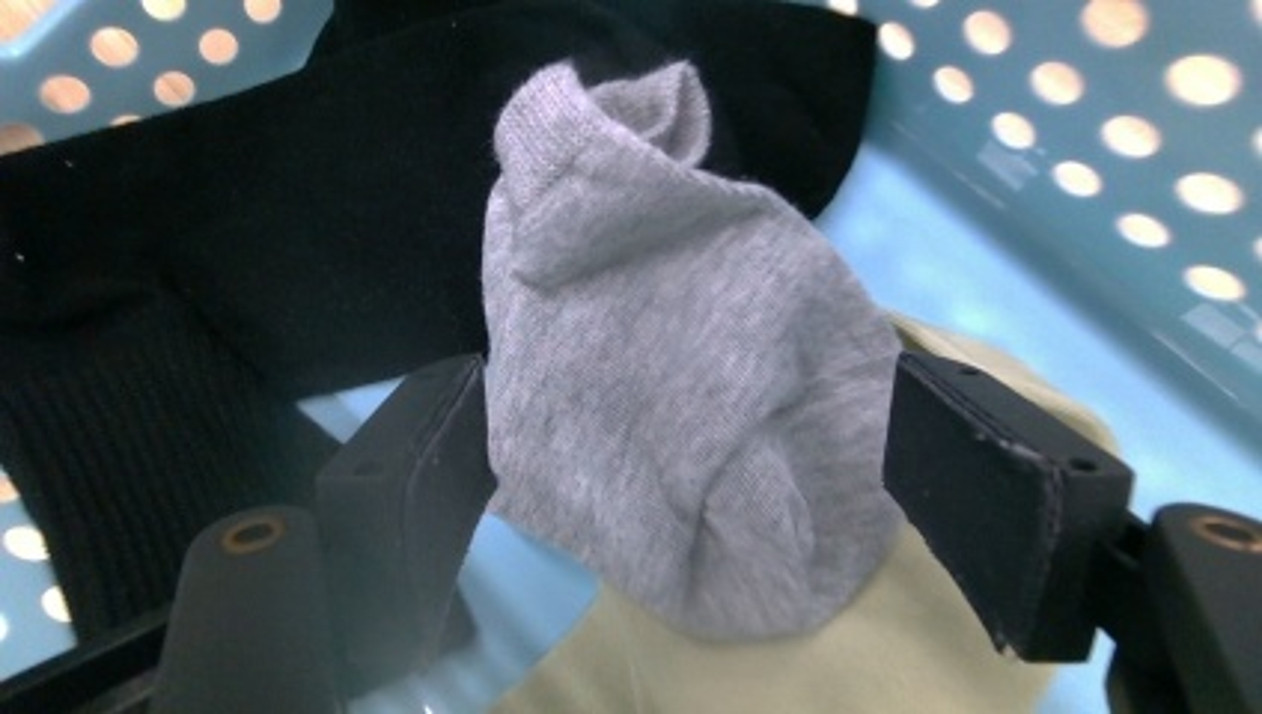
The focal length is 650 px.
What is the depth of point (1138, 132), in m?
0.11
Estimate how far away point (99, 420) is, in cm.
13.9
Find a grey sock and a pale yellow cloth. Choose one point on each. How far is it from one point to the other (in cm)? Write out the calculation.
Grey sock: at (694, 349), depth ≈ 11.5 cm
Pale yellow cloth: at (900, 658), depth ≈ 12.5 cm
Offset in the image plane ≈ 7.3 cm
Depth offset = 12.5 - 11.5 = 1.0 cm
Distance = sqrt(offset in the image plane^2 + depth offset^2) = sqrt(7.3^2 + 1.0^2) = 7.4 cm
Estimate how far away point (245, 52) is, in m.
0.16
